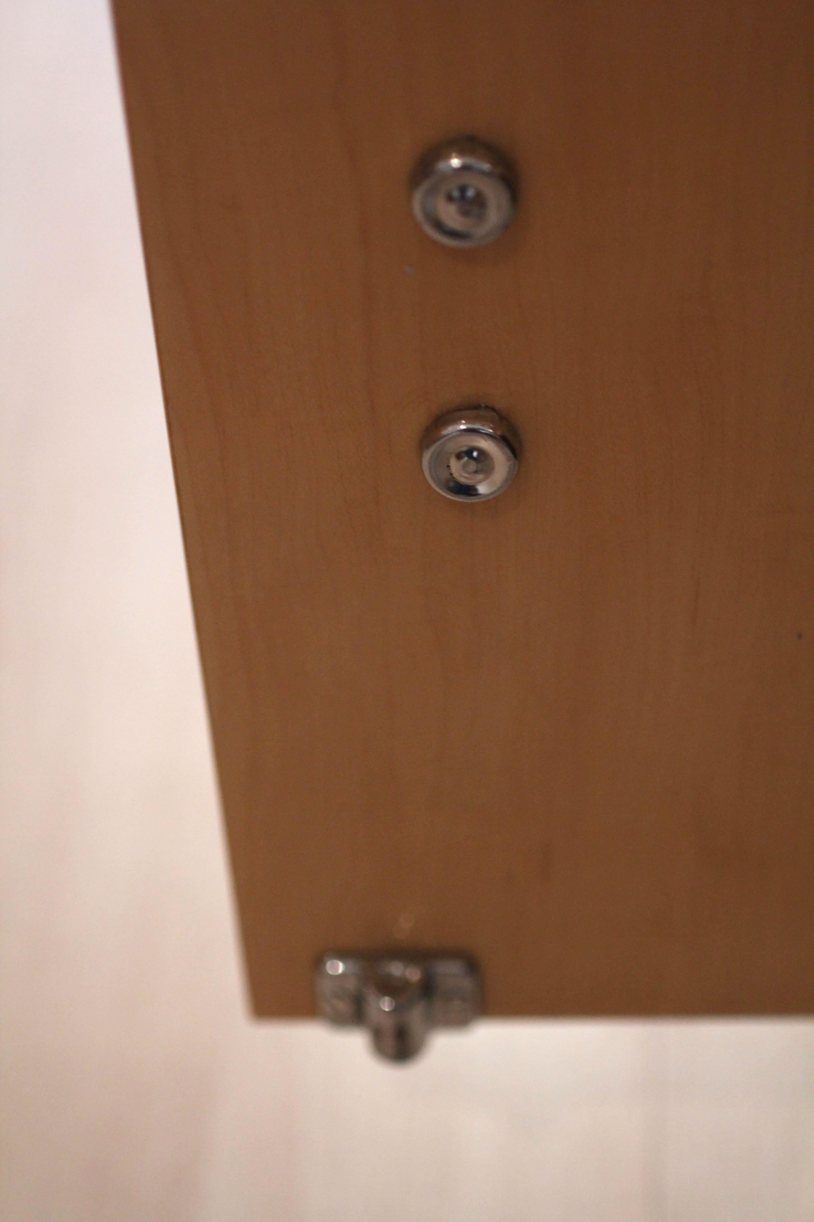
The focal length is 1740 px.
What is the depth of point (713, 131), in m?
0.42
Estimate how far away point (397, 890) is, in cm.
57.3
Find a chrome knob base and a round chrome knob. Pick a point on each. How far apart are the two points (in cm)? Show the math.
Chrome knob base: pixel (470, 453), depth ≈ 45.4 cm
Round chrome knob: pixel (464, 192), depth ≈ 41.6 cm
Gap in the image plane ≈ 5.9 cm
Depth gap = 45.4 - 41.6 = 3.8 cm
Straight-line distance = √(gap in the image plane² + depth gap²) = √(5.9² + 3.8²) = 7.0 cm
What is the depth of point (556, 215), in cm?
42.5
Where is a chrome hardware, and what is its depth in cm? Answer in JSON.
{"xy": [397, 996], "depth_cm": 58.6}
